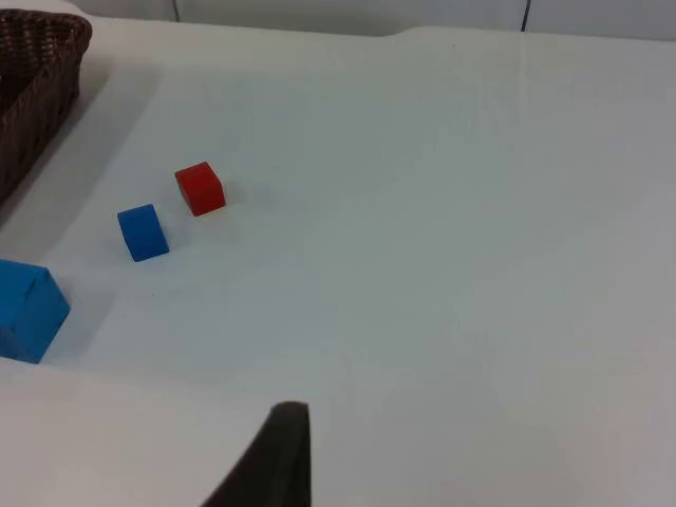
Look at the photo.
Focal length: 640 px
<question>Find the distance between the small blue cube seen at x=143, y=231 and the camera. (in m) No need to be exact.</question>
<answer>About 0.50 m</answer>
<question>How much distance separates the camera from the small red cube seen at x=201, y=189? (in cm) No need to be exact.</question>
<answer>About 53 cm</answer>
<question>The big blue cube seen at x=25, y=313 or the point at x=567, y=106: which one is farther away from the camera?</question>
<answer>The point at x=567, y=106</answer>
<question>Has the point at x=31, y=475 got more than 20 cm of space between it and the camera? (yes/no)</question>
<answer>Yes</answer>
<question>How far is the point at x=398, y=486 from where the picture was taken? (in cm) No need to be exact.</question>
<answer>About 39 cm</answer>
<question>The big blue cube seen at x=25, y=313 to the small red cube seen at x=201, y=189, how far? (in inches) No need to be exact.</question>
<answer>About 6 in</answer>
